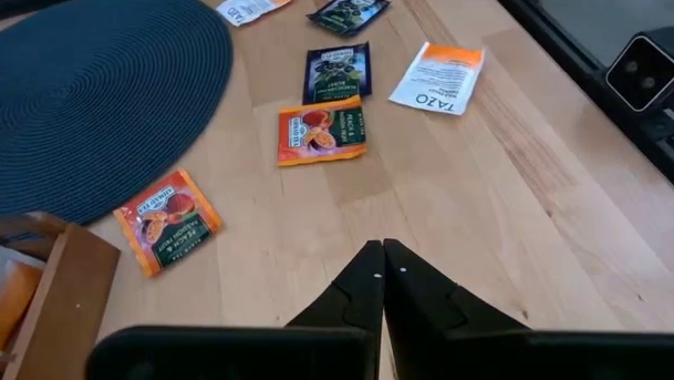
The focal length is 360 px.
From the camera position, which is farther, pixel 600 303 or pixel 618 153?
pixel 618 153

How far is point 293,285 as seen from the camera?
0.798 ft

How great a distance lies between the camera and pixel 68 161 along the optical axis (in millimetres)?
332

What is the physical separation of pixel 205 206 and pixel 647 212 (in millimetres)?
319

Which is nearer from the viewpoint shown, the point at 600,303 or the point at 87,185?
the point at 600,303

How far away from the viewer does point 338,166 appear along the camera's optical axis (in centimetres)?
29.1

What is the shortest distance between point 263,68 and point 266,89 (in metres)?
0.032

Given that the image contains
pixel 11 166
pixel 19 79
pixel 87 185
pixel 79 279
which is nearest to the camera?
pixel 79 279

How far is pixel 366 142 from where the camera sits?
30.0 centimetres

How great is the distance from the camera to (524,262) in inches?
9.10

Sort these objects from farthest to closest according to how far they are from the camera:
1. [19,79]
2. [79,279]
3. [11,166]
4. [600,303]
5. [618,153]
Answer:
[19,79], [11,166], [618,153], [79,279], [600,303]

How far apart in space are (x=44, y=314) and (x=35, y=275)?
6.6 centimetres

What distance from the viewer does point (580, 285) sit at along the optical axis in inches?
8.62

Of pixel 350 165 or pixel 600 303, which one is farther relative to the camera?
pixel 350 165

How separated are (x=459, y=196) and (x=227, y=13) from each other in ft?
1.140

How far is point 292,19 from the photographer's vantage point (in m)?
0.407

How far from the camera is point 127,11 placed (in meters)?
0.457

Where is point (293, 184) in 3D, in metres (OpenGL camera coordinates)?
(-0.034, 0.004, -0.288)

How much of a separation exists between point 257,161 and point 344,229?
0.101 metres

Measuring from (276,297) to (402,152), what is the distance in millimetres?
147

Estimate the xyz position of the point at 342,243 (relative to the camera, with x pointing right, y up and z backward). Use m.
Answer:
(0.004, -0.038, -0.255)

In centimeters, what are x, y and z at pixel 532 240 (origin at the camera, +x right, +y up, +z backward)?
(13.2, -3.4, -23.7)

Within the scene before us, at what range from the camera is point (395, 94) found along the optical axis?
1.055 feet
